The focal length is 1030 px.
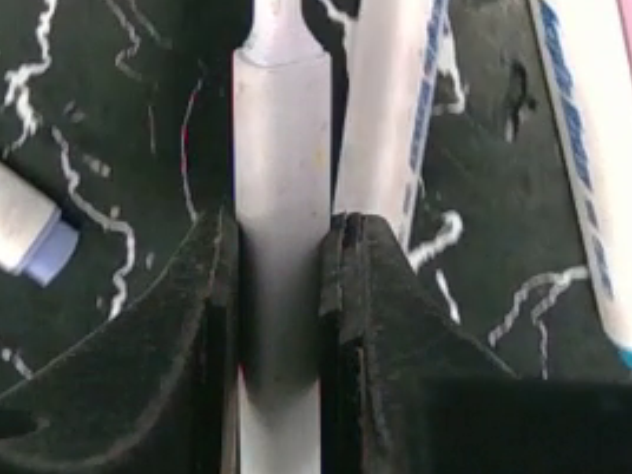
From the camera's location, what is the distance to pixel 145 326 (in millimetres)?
99

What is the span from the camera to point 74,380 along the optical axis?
0.086 metres

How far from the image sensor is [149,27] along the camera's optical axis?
6.25 inches

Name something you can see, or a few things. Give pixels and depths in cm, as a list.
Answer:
- green-tipped pen [284,83]: 12.7 cm

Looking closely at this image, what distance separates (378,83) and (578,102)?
3.1cm

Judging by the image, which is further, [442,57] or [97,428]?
[442,57]

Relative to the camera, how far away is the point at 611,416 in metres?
0.034

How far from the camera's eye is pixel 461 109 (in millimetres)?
165

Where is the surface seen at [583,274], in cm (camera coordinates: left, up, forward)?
(-4.7, -0.6, 18.1)

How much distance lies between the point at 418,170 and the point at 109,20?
55 millimetres

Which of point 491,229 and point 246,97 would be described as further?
point 491,229

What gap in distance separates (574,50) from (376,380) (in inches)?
3.22

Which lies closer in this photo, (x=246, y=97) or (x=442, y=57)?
(x=246, y=97)

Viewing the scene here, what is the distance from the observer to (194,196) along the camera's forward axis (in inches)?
6.91

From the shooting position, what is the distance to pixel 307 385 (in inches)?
5.64

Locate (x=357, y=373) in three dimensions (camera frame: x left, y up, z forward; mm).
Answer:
(-3, -11, 86)

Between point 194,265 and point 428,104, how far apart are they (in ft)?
0.186

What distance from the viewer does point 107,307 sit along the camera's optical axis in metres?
0.189
